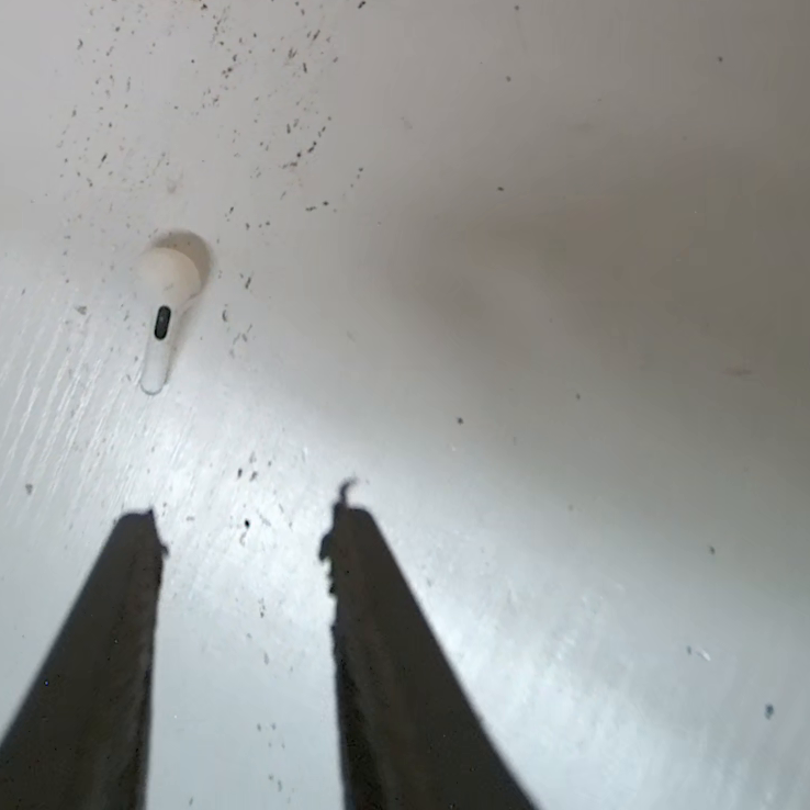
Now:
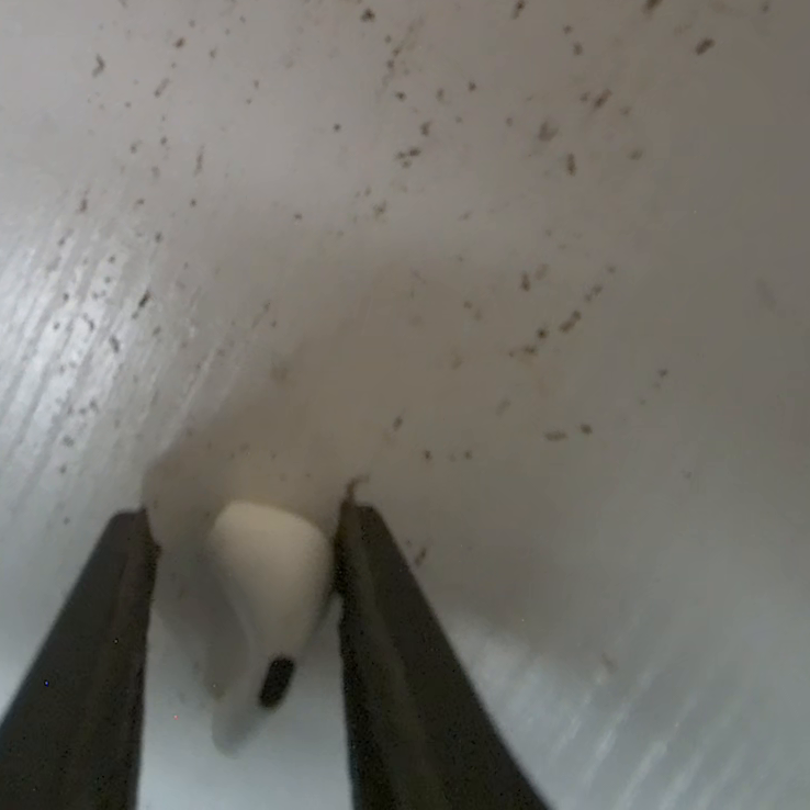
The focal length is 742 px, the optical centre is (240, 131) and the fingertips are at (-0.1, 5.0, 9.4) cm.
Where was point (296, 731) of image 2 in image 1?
[190, 369]
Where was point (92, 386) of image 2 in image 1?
[79, 205]
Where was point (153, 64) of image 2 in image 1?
[105, 40]
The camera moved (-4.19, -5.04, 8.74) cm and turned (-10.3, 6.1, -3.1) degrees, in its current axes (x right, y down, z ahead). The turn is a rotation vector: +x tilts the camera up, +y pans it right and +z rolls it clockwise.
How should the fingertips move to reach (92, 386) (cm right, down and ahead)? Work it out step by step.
In image 1: (79, 205)
Lens distortion: small
Corrected for the turn = (79, 205) rotated by (10.3, -6.1, 3.1) degrees = (-6, 60)
Shift in y = 60 - 386 = -326 px
Pixels from centre = 60 - 131 = -71 px
Depth = (focal length * move down - pixels from centre * move ahead) / shift = (742 * (-5.04) - (-71) * 8.74) / (-326) = (-3739.68 - (-620.54)) / (-326) = -3119.14 / (-326) = 9.6 cm
Right of the camera ≈ -1.9 cm
Down from the camera ≈ 3.1 cm
Offset = (right, down, depth) - fingertips = (-1.9, 3.1, 9.6) - (-0.1, 5.0, 9.4) = (-1.8, -1.9, 0.2) cm
Would closing now pinch that exact spot? maybe
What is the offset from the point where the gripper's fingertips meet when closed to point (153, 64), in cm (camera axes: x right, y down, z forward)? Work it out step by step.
In image 1: (105, 40)
Lens distortion: small
Corrected for the turn = (105, 40) rotated by (10.3, -6.1, 3.1) degrees = (23, -114)
Shift in y = -114 - 64 = -178 px
Pixels from centre = -114 - 131 = -245 px
Depth = (focal length * move down - pixels from centre * move ahead) / shift = (742 * (-5.04) - (-245) * 8.74) / (-178) = (-3739.68 - (-2141.3)) / (-178) = -1598.38 / (-178) = 9.0 cm
Right of the camera = (x - centre x) * depth / focal length = (153 - 240) * 9.0 / 742 = -1.1 cm
Down from the camera = (y - centre y) * depth / focal length = (64 - 131) * 9.0 / 742 = -0.8 cm
Offset = (right, down, depth) - fingertips = (-1.1, -0.8, 9.0) - (-0.1, 5.0, 9.4) = (-1.0, -5.8, -0.4) cm
Would closing now pinch that exact spot? no
